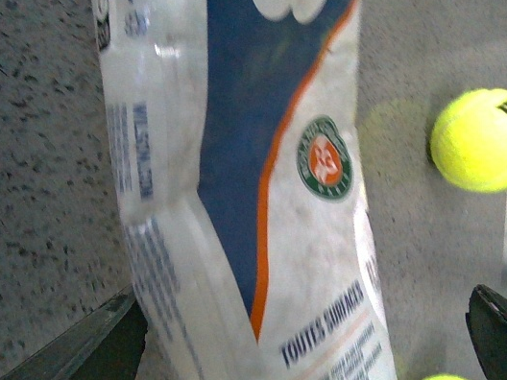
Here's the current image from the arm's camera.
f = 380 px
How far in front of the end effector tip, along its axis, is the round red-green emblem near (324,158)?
1.3in

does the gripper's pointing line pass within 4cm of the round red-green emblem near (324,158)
yes

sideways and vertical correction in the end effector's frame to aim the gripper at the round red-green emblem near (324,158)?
right 0.3in, then up 1.0in

